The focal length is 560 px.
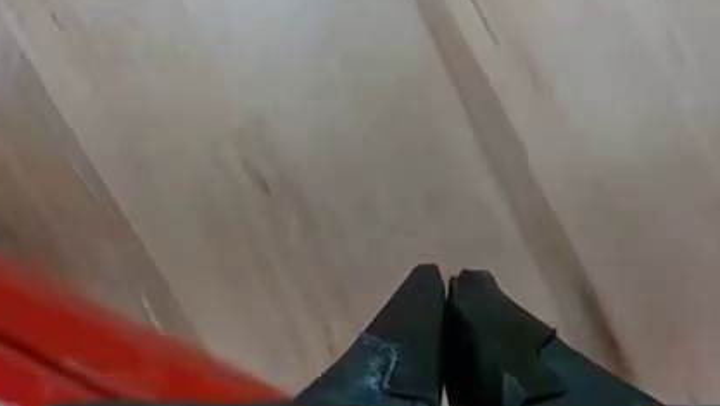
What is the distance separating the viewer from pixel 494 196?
0.125 m

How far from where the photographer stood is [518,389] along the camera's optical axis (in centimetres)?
6.0

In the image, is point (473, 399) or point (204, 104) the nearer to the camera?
point (473, 399)

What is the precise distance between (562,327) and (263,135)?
0.267 ft

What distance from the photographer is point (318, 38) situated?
122 mm

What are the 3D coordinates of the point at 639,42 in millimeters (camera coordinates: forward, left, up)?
(118, -61, 35)

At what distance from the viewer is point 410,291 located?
0.296ft

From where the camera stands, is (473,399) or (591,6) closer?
(473,399)

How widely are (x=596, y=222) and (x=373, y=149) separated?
53mm

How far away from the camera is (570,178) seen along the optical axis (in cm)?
12.3

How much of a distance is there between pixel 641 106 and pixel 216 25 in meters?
0.095

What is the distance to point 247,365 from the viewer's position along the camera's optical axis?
0.134 metres

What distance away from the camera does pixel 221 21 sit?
0.403 ft

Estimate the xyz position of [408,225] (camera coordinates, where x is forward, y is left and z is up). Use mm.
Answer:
(127, -11, -5)

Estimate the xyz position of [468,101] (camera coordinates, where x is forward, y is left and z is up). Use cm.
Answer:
(12.2, -2.4, 2.2)

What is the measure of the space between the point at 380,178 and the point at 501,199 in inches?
1.09

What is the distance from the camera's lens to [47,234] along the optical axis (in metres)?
0.133

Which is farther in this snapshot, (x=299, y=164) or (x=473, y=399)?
(x=299, y=164)

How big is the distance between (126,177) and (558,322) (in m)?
0.104

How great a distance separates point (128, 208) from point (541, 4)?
103 mm

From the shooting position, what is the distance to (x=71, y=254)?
0.437 feet
